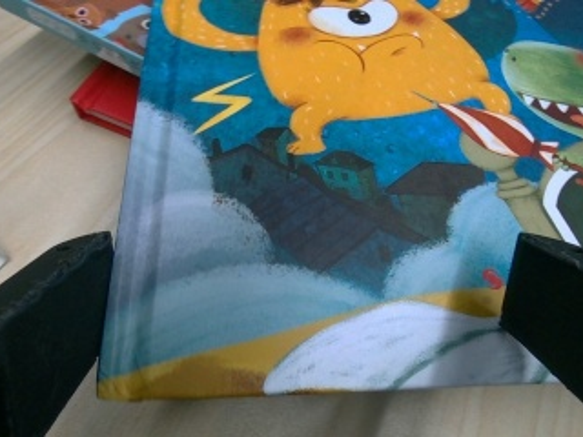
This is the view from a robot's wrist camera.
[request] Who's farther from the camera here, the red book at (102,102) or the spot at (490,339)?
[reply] The red book at (102,102) is deeper.
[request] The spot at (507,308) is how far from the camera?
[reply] It's about 8.7 centimetres away.
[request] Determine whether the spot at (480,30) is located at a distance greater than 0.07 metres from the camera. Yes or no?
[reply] yes
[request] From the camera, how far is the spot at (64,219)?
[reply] Approximately 13.8 centimetres.
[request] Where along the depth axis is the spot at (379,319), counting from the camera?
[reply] 9.1 centimetres.
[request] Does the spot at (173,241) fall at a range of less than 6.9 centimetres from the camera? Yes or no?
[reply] no
